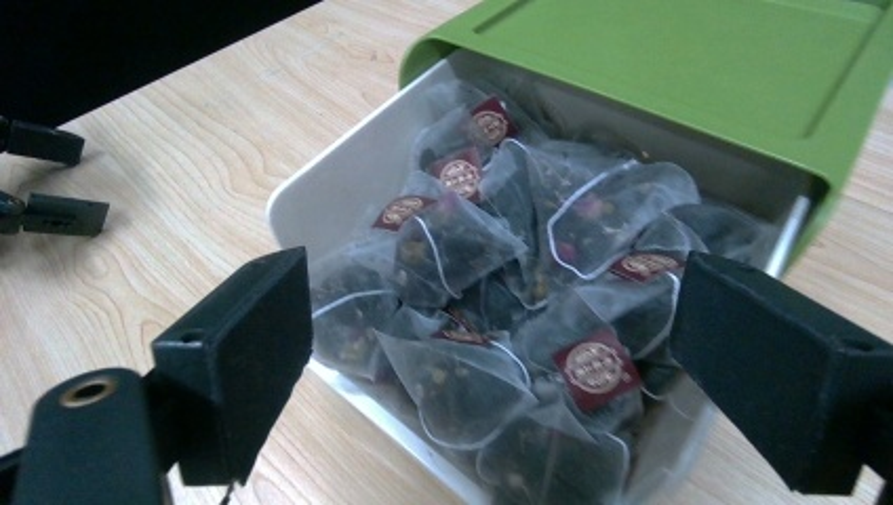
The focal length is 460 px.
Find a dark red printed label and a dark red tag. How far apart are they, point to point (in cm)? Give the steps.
Dark red printed label: pixel (592, 362), depth ≈ 13.7 cm
Dark red tag: pixel (643, 266), depth ≈ 13.6 cm
Difference in the image plane ≈ 3.3 cm
Depth difference = 13.7 - 13.6 = 0.1 cm
Straight-line distance = sqrt(difference in the image plane^2 + depth difference^2) = sqrt(3.3^2 + 0.1^2) = 3.3 cm
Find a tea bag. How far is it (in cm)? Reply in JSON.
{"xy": [460, 373], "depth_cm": 13.5}
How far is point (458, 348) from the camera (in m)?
0.14
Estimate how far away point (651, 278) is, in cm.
13.1
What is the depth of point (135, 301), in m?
0.26
